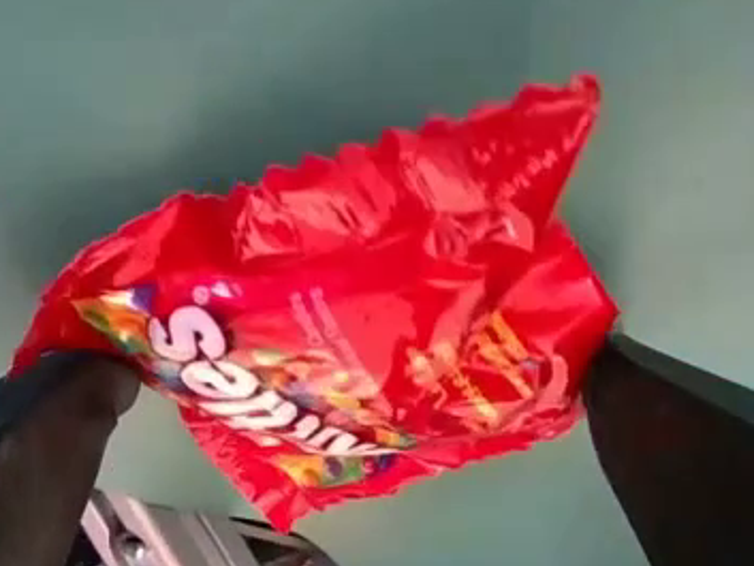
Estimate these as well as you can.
Q: I want to know the distance between the gripper fingertips and the red candy packet at pixel <340, 372>. Measure in centimeters.
A: 2.2
